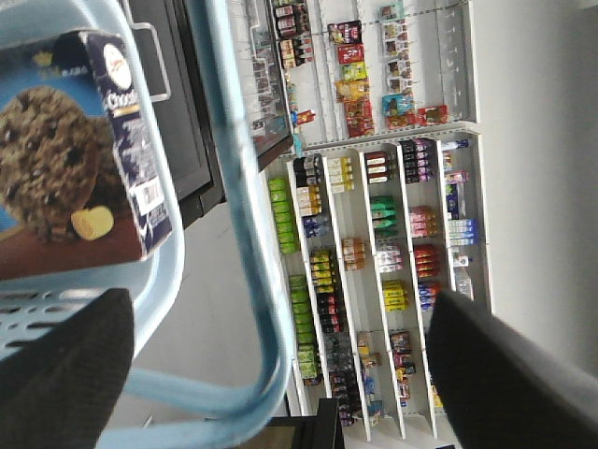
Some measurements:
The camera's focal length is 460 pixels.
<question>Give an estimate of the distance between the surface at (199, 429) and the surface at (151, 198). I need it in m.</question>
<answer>Roughly 0.125 m.</answer>
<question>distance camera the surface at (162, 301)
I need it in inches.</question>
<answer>Roughly 11.1 in.</answer>
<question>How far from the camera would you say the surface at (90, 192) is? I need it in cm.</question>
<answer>Roughly 24.8 cm.</answer>
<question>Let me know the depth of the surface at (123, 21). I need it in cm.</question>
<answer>Roughly 28.0 cm.</answer>
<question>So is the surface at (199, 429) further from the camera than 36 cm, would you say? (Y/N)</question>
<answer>N.</answer>
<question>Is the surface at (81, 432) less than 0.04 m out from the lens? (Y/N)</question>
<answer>N.</answer>
